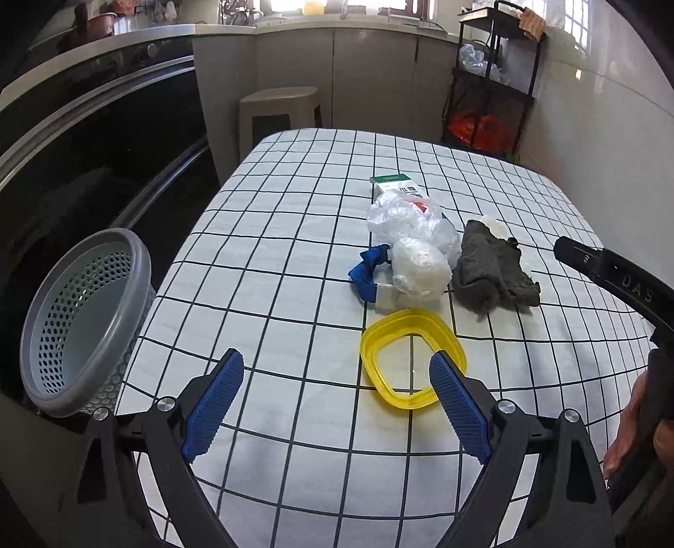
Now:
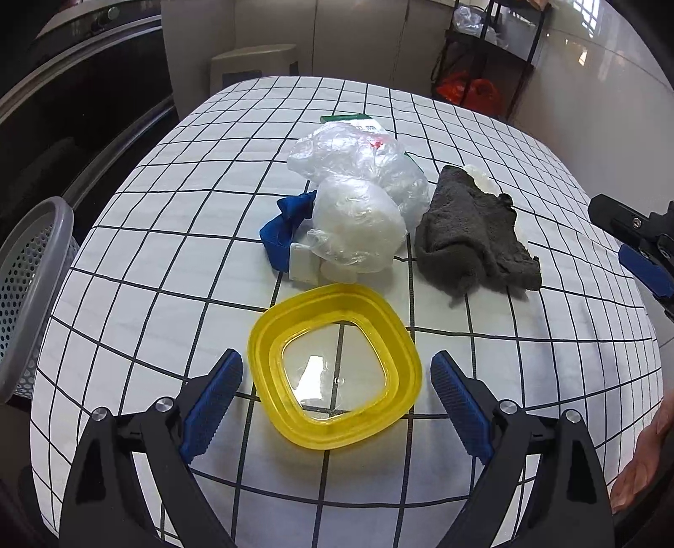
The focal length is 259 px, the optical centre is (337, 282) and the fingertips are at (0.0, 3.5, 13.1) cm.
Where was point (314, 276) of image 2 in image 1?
[393, 304]
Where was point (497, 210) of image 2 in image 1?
[507, 250]
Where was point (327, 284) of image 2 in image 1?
[403, 309]
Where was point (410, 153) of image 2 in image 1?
[440, 206]
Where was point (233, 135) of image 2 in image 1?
[295, 188]
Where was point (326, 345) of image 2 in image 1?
[403, 349]
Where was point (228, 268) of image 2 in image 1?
[325, 300]
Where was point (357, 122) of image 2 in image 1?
[399, 183]
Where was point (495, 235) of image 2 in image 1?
[506, 269]
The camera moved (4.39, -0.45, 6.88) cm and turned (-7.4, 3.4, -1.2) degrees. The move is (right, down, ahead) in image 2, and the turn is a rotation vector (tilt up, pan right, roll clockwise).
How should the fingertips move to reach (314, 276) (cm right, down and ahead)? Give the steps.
Same point in image 1: (393, 304)
Lens distortion: small
With the camera's turn undone = (393, 304) rotated by (7.4, -3.4, 1.2) degrees = (377, 271)
Shift in x = 377 − 314 = 63 px
Pixels from centre = 377 − 337 = 40 px
Depth = (focal length × move right − pixels from centre × move ahead) / shift = (259 × 4.39 − 40 × 6.88) / 63 = (1137.01 − 275.2) / 63 = 861.81 / 63 = 13.7 cm
Right of the camera = (x − centre x) × depth / focal length = (314 − 337) × 13.7 / 259 = -1.2 cm
Down from the camera = (y − centre y) × depth / focal length = (276 − 282) × 13.7 / 259 = -0.3 cm
From the fingertips = (right, down, depth) − fingertips = (-1.2, -0.3, 13.7) − (0.0, 3.5, 13.1) = (-1.2, -3.8, 0.6) cm
Is that point where the fingertips would close? no
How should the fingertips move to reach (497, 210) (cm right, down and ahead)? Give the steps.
Same point in image 1: (507, 250)
Lens distortion: too large to triangulate
Estimated depth ≈ 16.5 cm
Right of the camera ≈ 12.3 cm
Down from the camera ≈ -5.5 cm
From the fingertips = (right, down, depth) − fingertips = (12.3, -5.5, 16.5) − (0.0, 3.5, 13.1) = (12.3, -9.0, 3.4) cm
Is that point where the fingertips would close? no
